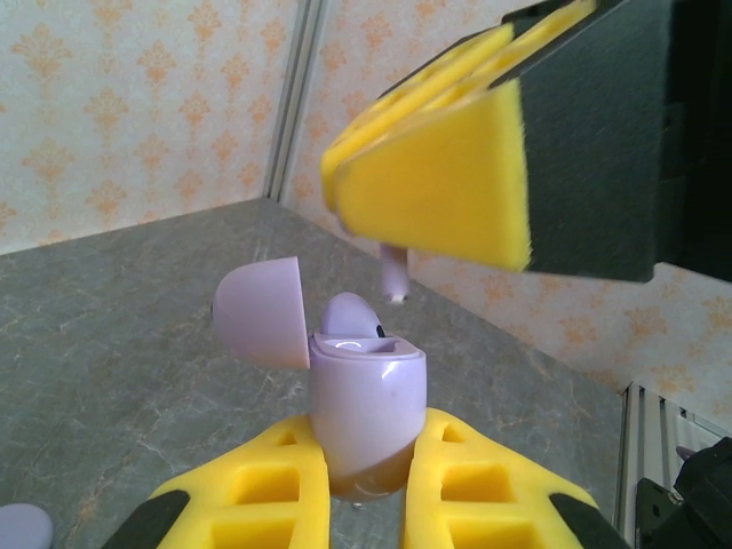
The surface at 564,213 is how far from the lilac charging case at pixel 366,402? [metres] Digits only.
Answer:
0.049
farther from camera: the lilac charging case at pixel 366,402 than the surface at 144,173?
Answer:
nope
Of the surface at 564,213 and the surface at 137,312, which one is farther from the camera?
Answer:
surface at 137,312
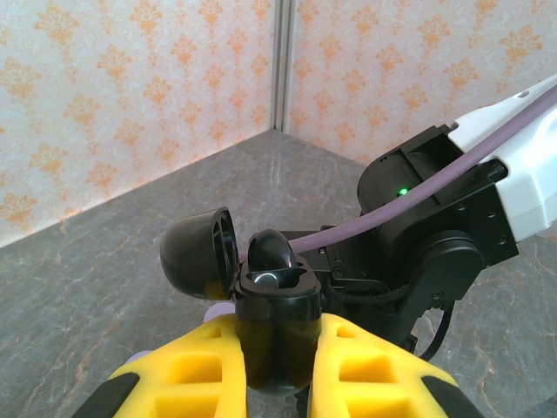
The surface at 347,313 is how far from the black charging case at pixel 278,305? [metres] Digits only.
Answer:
0.177
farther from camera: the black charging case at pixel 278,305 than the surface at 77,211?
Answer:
nope
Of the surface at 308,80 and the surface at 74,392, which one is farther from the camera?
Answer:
surface at 308,80
